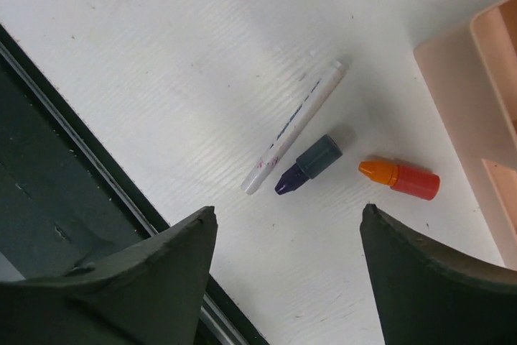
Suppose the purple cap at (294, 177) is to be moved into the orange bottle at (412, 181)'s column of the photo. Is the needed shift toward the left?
no
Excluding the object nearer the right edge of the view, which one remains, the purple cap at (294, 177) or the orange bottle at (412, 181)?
the purple cap
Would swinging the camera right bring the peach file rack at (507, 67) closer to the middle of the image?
yes
